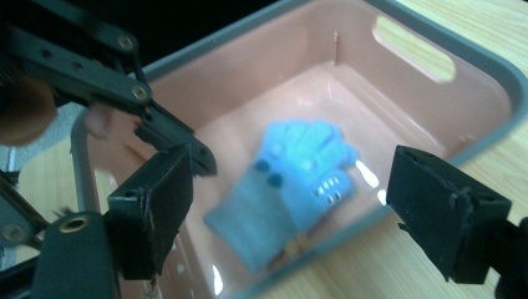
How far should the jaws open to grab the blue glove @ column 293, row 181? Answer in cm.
Something like 7.9 centimeters.
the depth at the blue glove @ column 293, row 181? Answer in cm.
Estimated at 22.3 centimeters.
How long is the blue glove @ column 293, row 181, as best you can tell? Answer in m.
0.132 meters end to end.
